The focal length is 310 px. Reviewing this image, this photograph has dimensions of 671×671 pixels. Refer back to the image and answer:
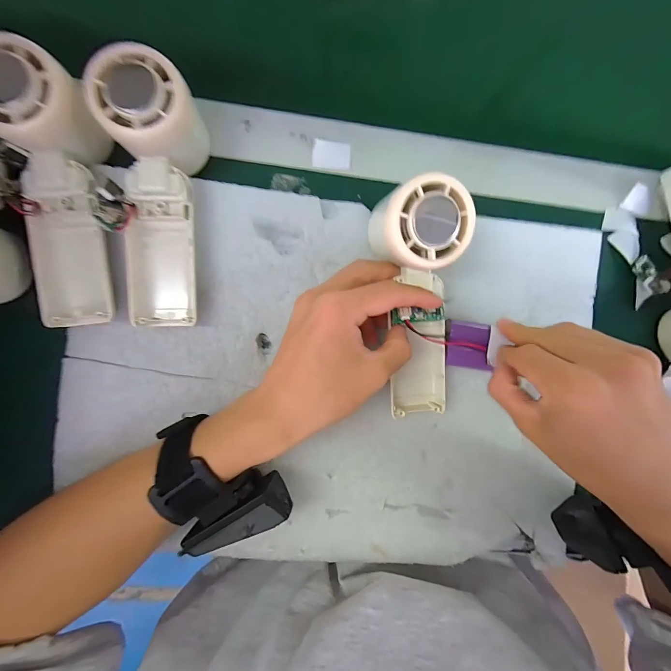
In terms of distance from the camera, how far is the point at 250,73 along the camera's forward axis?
481mm

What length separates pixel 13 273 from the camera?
22.0 cm

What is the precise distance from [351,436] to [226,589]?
0.152 m

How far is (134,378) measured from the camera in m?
0.226

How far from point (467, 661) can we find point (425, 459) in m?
0.115

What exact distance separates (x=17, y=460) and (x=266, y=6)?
2.076ft

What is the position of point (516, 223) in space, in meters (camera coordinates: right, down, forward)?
(0.148, -0.091, 0.255)

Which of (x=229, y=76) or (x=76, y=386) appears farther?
(x=229, y=76)

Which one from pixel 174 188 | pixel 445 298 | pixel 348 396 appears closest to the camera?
pixel 348 396

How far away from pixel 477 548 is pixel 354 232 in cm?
27.0

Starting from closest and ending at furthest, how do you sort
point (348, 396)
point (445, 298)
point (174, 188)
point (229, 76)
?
point (348, 396) → point (174, 188) → point (445, 298) → point (229, 76)

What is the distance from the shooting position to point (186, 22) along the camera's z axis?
0.401m

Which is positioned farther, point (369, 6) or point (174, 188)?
point (369, 6)

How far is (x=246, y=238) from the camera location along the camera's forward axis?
0.765 ft

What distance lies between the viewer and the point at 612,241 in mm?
270

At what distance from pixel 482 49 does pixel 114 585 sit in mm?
810

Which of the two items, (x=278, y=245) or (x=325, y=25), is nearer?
(x=278, y=245)

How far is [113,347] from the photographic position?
0.225 m

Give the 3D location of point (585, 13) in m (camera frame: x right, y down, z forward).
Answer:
(0.352, -0.453, 0.440)

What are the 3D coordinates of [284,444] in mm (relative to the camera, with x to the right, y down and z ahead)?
(-29, 63, 180)

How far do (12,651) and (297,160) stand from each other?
1.140 feet

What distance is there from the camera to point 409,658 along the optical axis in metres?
0.192

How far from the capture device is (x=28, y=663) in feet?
0.550
